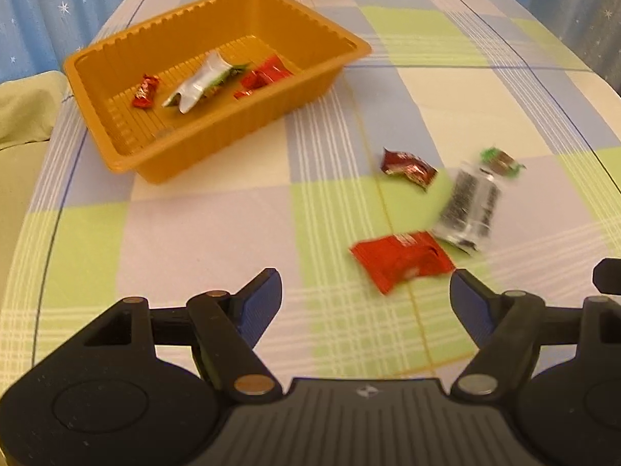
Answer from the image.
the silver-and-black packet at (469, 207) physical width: 4 centimeters
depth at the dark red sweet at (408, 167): 34 centimeters
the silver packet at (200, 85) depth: 36 centimeters
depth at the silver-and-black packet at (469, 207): 31 centimeters
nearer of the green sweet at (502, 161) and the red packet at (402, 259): the red packet
